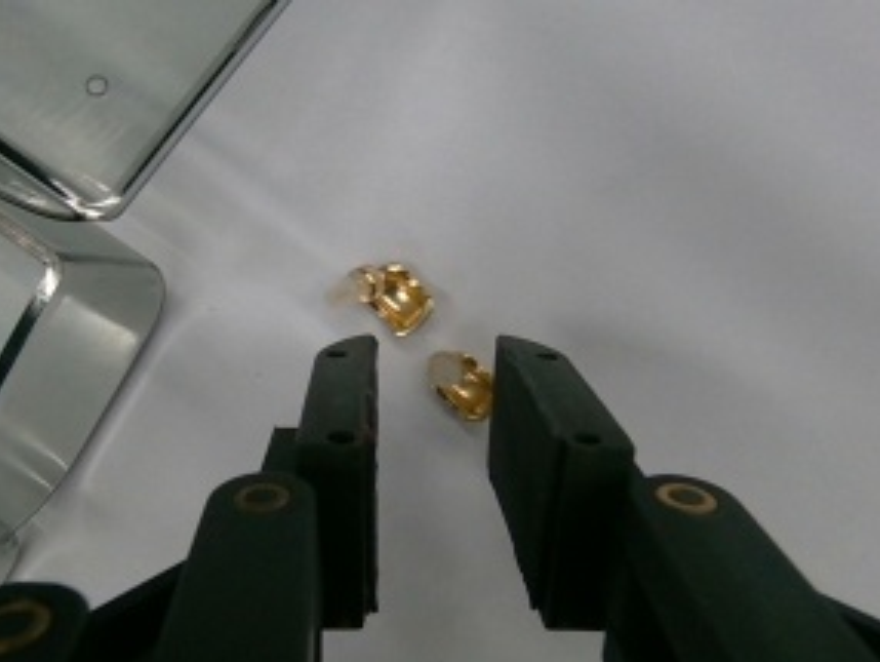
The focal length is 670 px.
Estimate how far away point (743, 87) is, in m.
0.115
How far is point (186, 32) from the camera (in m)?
0.123
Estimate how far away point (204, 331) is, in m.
0.130
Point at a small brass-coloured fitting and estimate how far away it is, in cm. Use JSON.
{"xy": [460, 380], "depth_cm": 12.3}
